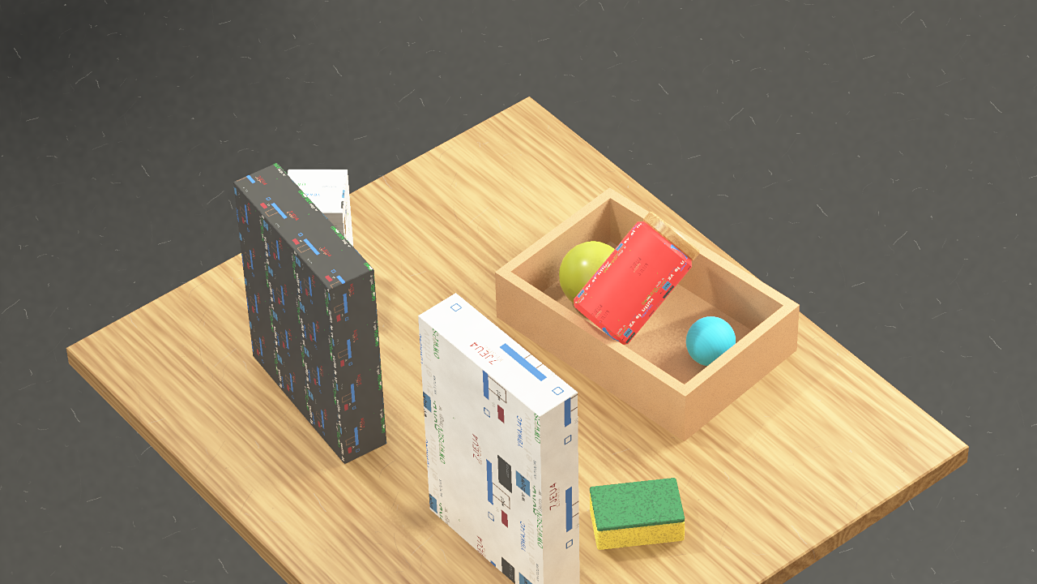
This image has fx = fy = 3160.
From where the picture was taken, the jar at (636, 278) is about 3.63 m away.
The box at (311, 312) appears at a camera distance of 3.50 m.
The distance from the box at (311, 312) to the sponge at (637, 513) is 0.42 m.
The spot at (371, 373) is at a depth of 3.55 m.
